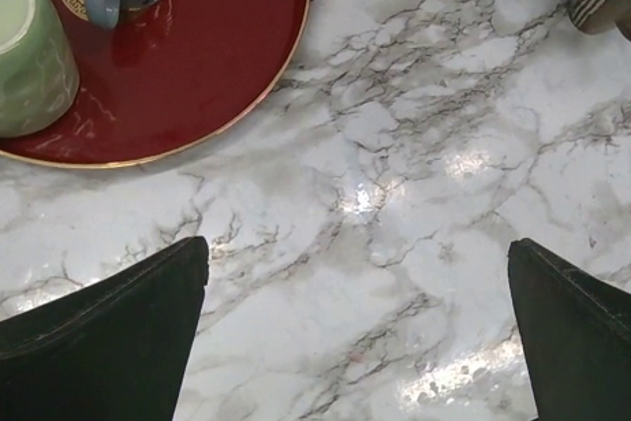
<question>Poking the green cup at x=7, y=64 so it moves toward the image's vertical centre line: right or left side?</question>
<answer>left</answer>
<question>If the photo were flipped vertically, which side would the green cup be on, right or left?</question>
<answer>left</answer>
